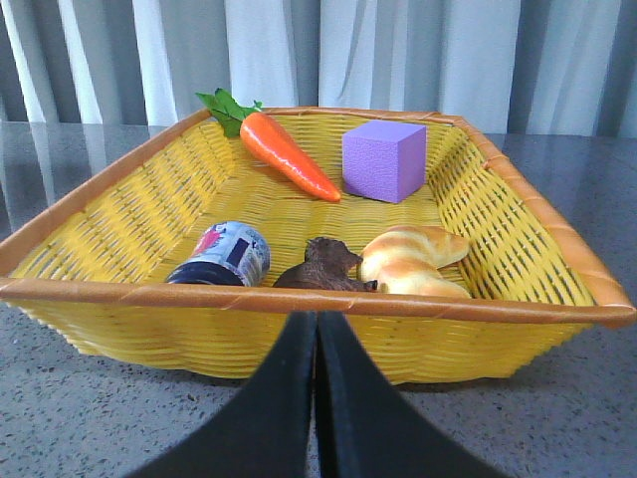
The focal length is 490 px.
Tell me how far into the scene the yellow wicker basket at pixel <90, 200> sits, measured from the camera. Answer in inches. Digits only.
11.9
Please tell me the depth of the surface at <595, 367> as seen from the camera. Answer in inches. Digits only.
10.8
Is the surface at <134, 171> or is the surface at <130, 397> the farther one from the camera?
surface at <134, 171>
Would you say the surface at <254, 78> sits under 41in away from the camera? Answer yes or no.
yes
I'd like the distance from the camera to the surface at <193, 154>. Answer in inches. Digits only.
18.1
